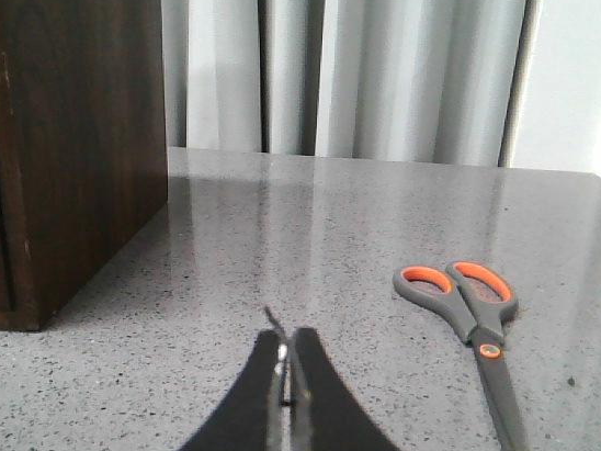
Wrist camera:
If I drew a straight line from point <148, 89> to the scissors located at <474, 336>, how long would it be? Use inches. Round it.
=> 13 inches
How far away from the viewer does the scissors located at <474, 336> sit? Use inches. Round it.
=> 12 inches
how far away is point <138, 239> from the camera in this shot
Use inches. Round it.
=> 17 inches
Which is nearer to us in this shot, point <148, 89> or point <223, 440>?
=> Point <223, 440>
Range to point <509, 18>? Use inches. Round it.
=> 26 inches
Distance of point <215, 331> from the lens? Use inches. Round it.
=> 13 inches
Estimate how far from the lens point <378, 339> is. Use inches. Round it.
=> 13 inches
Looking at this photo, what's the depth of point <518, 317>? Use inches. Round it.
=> 14 inches
